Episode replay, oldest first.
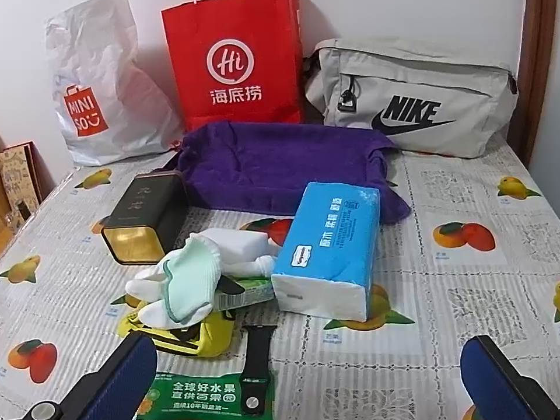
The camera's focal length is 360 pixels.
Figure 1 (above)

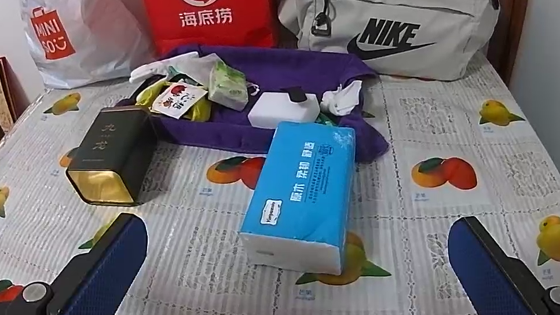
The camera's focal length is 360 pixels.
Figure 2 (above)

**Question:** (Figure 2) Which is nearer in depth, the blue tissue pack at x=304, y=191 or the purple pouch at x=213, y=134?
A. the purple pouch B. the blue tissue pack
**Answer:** B

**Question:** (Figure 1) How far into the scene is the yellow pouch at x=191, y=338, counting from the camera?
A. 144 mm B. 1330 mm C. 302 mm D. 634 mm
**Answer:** C

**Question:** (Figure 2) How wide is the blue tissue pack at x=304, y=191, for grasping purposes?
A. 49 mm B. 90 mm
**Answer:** B

